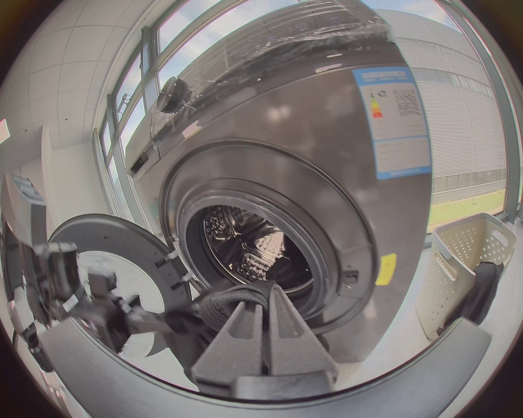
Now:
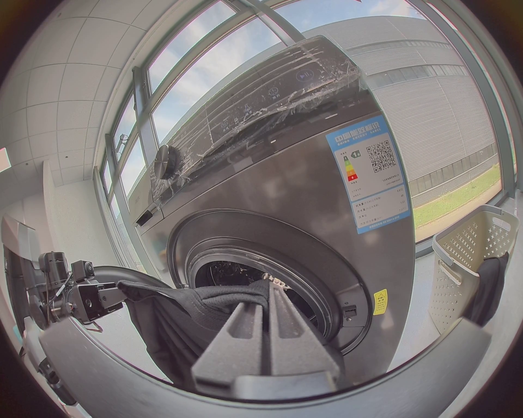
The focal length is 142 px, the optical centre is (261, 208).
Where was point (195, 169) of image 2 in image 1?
[203, 96]
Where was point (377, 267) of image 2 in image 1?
[390, 225]
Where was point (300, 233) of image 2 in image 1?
[313, 172]
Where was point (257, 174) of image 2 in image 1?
[273, 100]
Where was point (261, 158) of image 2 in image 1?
[280, 84]
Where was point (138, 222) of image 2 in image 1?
[132, 169]
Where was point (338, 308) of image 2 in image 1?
[339, 270]
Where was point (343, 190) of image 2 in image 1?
[366, 127]
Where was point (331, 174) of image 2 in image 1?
[355, 108]
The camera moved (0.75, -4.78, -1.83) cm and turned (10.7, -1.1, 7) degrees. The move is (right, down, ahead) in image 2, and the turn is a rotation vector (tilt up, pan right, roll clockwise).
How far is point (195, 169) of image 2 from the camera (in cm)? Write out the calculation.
Match in image 1: (203, 96)
Lens distortion: too large to triangulate
Depth by eye ≈ 18.3 cm
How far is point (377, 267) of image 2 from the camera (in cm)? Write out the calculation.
Match in image 1: (390, 225)
Lens distortion: too large to triangulate
Depth by eye ≈ 13.3 cm
